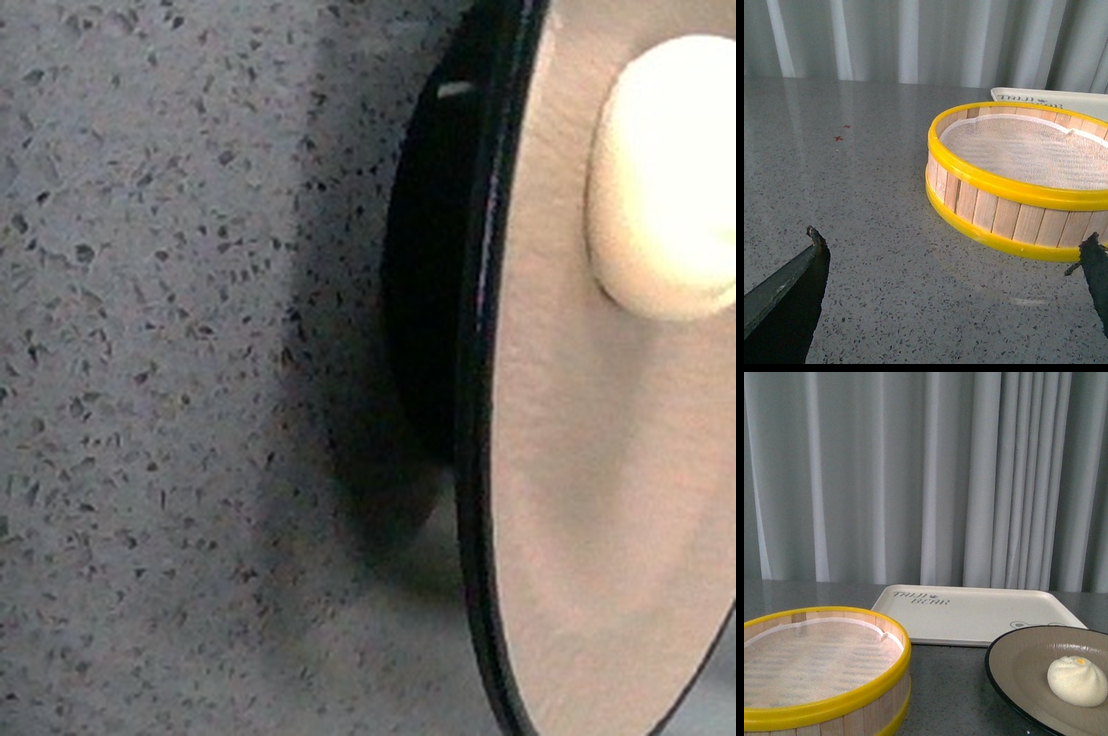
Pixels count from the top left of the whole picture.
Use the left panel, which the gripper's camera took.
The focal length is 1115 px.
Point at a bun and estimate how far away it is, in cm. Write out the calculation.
Location: (701, 174)
Edge pixels: (690, 318), (715, 37)
Size in pixels = √((715 - 690)² + (318 - 37)²) = 282 px
True size ≈ 5.7 cm
Depth = focal length · true size / size in pixels = 1115 · 5.7 / 282 = 22.5 cm
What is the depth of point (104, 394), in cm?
16.2
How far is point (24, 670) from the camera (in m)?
0.159
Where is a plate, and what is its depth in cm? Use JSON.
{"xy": [681, 567], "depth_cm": 28.8}
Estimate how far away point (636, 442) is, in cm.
28.8
